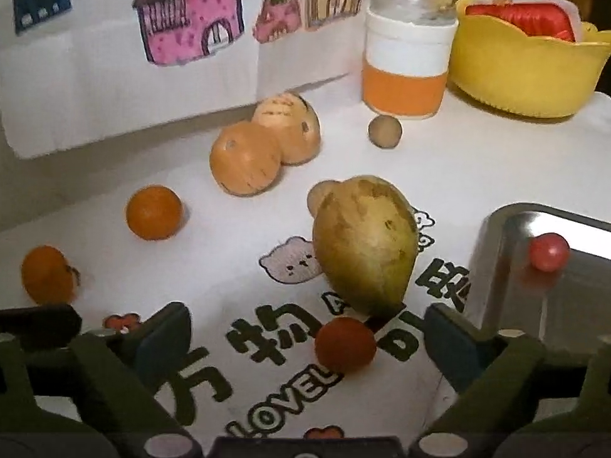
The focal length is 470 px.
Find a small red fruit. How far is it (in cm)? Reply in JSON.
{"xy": [546, 251], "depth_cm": 24.1}
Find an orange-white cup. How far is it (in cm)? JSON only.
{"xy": [407, 39], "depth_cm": 37.6}
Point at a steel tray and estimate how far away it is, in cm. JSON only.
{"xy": [599, 299], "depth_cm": 22.8}
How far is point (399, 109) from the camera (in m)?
0.42
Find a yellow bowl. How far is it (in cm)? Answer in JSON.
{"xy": [515, 72], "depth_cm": 39.4}
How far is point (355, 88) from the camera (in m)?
0.45
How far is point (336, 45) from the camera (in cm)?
40.1
